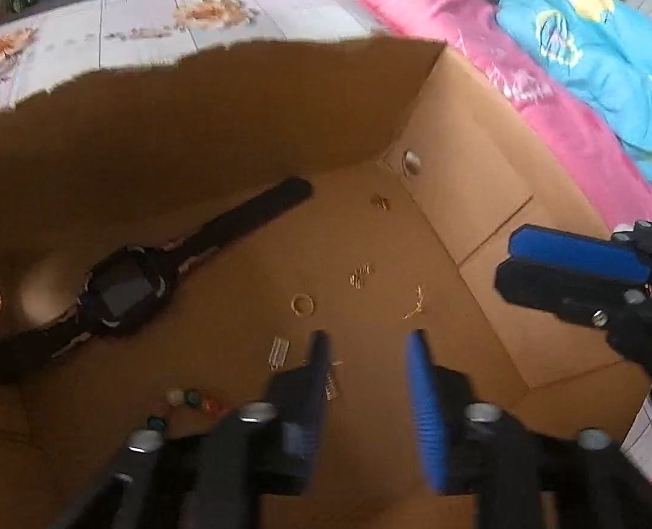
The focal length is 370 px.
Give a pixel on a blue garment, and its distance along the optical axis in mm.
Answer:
[617,61], 389 mm

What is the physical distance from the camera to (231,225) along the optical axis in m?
0.216

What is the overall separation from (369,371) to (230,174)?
13.7cm

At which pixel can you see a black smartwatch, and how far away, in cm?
(129, 296), 17.3 cm

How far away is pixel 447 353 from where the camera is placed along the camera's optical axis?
21.6 cm

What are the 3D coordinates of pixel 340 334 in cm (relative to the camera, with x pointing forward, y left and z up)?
(20.5, -0.8, -3.9)

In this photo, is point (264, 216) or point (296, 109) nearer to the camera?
point (296, 109)

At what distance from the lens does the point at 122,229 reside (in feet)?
0.627

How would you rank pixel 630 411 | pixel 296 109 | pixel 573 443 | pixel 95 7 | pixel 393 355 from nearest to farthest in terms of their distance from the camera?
pixel 573 443 < pixel 630 411 < pixel 296 109 < pixel 393 355 < pixel 95 7

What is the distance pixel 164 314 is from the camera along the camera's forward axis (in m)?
0.184

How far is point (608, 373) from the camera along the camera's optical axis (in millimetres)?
149

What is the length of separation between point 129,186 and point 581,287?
202 mm

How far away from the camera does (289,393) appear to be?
89mm

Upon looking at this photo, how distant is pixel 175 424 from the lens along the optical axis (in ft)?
0.524

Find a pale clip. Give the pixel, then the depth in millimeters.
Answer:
[278,353], 191 millimeters

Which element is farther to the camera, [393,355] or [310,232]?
[310,232]

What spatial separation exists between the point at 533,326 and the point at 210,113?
0.219 metres

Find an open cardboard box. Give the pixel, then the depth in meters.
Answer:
[268, 103], 0.172 meters

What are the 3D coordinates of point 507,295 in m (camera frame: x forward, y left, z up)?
(0.113, -0.060, -0.011)

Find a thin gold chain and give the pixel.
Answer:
(419,304)

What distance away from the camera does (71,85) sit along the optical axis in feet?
0.353

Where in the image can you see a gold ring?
(302, 303)

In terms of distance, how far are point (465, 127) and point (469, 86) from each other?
0.026 metres
